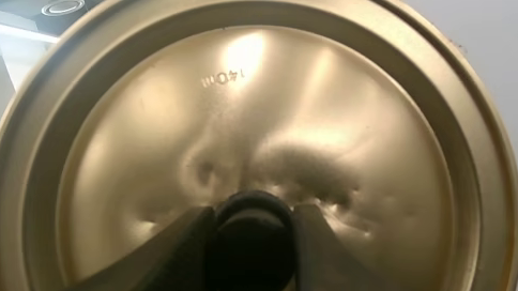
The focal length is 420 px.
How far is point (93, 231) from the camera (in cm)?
14.4
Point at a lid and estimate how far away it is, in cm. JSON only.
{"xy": [286, 79], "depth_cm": 14.7}
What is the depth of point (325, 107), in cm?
14.7
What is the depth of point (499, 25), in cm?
51.2
